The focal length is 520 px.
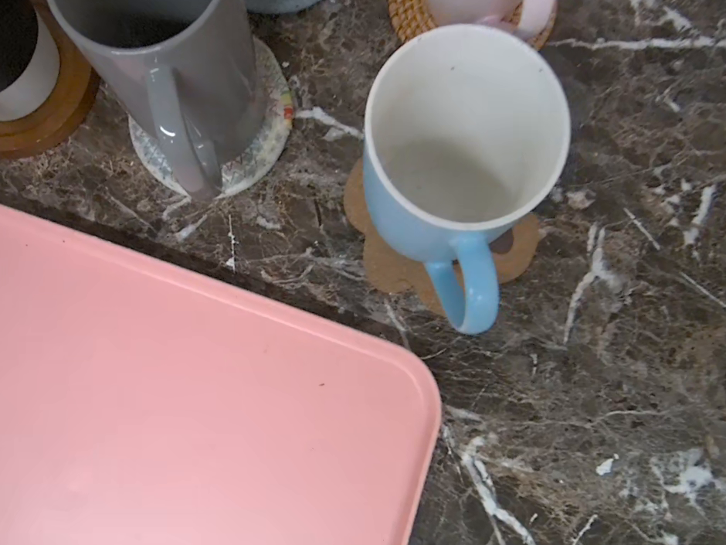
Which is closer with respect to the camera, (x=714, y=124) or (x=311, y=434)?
(x=311, y=434)

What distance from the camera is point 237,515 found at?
284mm

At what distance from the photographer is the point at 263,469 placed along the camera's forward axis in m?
0.290

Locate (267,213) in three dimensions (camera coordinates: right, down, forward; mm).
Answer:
(-61, -34, 323)

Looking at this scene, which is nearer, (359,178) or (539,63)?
(539,63)

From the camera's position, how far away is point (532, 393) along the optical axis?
0.310 meters

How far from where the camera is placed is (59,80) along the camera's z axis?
323mm

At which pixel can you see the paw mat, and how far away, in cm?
(383,270), 31.4 cm

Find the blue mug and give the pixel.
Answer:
(456, 162)

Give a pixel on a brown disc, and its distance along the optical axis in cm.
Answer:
[55, 117], 31.7 cm

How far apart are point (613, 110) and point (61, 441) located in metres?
0.387

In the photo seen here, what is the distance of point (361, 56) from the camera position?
347 millimetres

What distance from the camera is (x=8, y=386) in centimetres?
29.0

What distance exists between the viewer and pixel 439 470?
0.980 ft

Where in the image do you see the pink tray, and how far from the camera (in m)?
(55, 403), 0.290 m

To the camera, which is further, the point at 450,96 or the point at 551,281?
the point at 551,281

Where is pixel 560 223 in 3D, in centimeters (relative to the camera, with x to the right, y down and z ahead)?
(11.8, -2.7, 33.2)

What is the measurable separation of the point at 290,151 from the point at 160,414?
17.1 cm

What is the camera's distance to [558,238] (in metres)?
0.330

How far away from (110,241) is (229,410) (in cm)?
12.5

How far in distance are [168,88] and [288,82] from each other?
13.5cm
